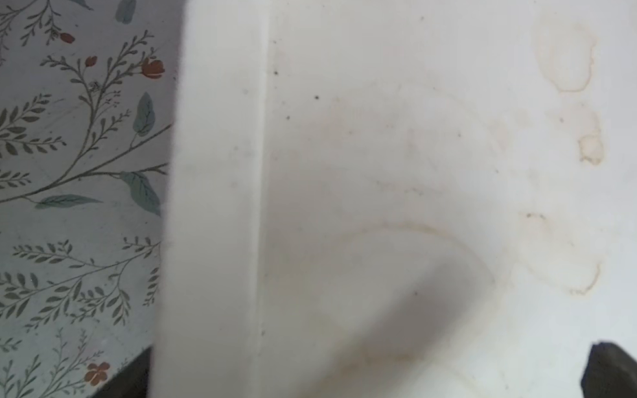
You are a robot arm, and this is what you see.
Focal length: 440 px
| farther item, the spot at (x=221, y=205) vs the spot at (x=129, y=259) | The spot at (x=129, y=259). |
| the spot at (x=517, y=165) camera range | 4.5 in. |
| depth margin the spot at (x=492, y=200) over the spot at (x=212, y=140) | 1.2 in. |
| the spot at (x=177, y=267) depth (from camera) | 3.2 in. |
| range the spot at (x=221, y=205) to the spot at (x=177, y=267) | 0.5 in. |
